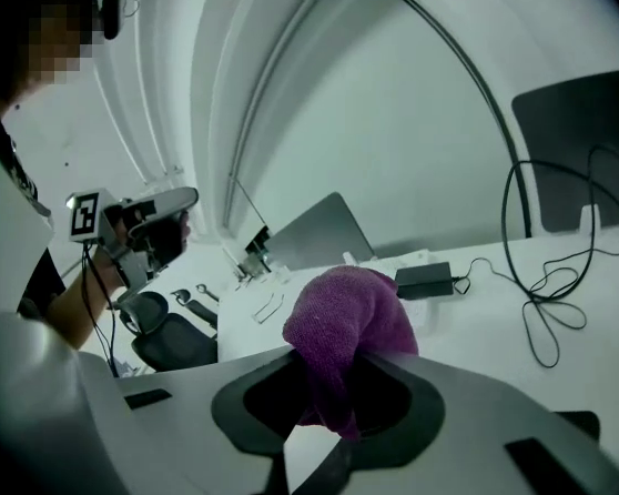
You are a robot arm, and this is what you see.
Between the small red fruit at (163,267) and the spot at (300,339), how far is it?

I can't see the small red fruit here.

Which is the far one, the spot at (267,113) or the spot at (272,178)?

In terms of distance to the camera, between the spot at (267,113) and the spot at (272,178) the larger belongs to the spot at (272,178).

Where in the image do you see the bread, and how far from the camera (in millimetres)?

I don't see the bread anywhere in the frame.

